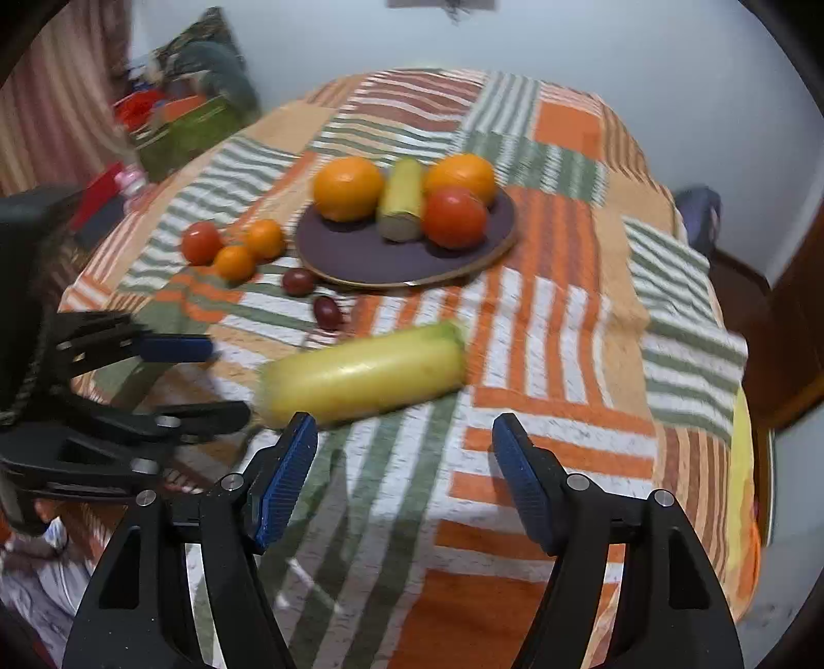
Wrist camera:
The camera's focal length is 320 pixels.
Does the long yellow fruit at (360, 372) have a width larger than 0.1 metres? no
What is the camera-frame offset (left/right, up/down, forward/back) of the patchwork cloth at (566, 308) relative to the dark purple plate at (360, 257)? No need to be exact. 0.14 metres to the right, 0.04 metres down, 0.05 metres back
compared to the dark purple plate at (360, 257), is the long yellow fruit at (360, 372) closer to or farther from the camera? closer
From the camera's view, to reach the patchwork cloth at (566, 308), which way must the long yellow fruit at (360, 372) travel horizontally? right
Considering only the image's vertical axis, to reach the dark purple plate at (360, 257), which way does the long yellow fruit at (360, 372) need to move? up
